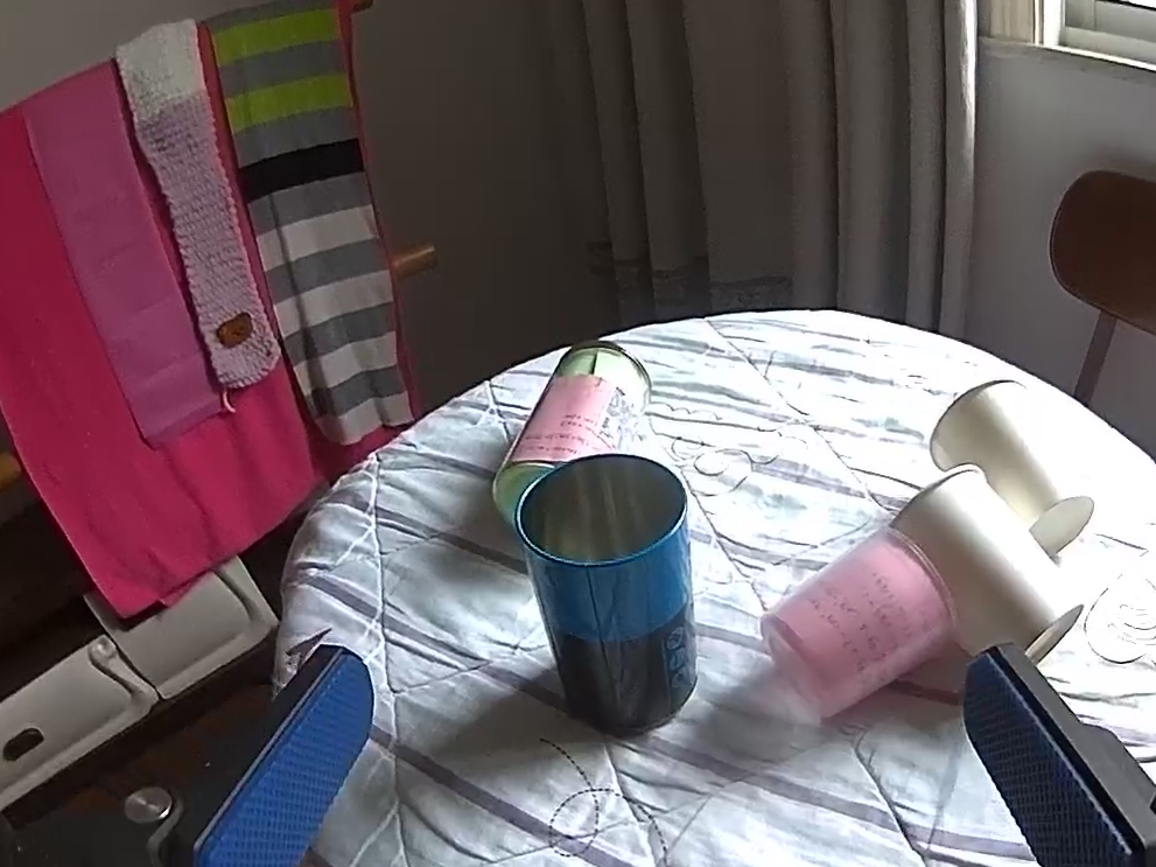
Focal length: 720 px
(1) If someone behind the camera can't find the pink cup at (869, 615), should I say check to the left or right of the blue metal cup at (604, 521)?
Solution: Right
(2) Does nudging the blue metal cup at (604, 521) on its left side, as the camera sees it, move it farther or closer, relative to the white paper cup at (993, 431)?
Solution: Closer
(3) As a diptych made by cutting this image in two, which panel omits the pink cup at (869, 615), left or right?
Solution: Left
